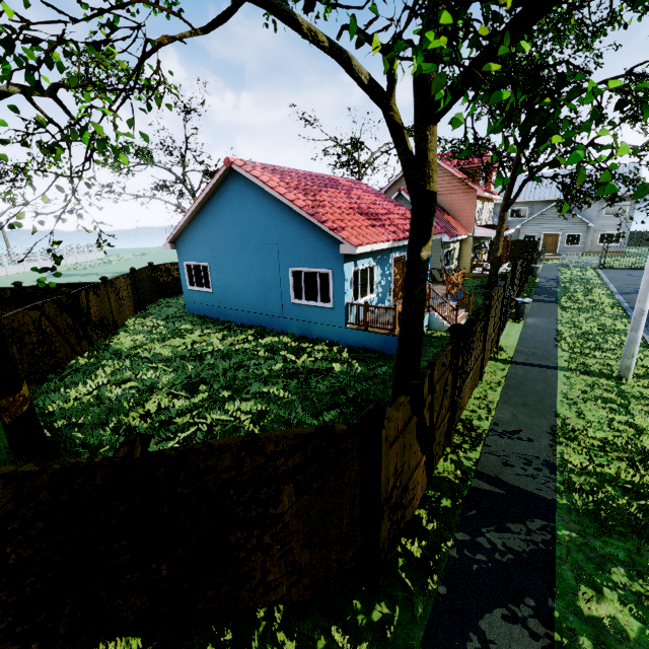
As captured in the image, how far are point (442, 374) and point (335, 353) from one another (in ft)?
20.3

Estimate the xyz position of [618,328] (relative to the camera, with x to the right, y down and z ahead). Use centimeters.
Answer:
(1233, 15, 1363)

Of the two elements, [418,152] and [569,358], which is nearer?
[418,152]

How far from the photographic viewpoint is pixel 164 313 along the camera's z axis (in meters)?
17.4

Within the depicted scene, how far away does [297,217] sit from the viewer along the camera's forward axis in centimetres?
1183

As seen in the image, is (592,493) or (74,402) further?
(74,402)

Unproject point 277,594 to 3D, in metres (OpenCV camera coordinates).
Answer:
(-0.57, 3.28, 3.93)

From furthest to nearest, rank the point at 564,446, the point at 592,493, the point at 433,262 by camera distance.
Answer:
the point at 433,262, the point at 564,446, the point at 592,493

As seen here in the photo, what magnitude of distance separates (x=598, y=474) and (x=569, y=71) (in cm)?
664

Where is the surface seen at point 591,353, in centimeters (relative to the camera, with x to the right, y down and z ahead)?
(919, 99, 1116)

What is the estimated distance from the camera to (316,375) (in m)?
10.0

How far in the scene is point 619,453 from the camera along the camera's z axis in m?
6.36

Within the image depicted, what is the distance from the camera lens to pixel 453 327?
5941 mm

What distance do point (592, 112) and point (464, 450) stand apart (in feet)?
20.1

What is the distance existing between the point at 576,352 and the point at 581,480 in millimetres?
7084

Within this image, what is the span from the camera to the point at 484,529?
4.95 m

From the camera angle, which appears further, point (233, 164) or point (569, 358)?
point (233, 164)

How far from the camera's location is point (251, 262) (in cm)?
1376

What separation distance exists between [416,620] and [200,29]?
8471 millimetres

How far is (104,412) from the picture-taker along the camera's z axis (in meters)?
8.47

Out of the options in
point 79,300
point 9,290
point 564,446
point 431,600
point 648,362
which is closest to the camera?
point 431,600

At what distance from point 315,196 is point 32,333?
414 inches

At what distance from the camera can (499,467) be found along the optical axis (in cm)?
616
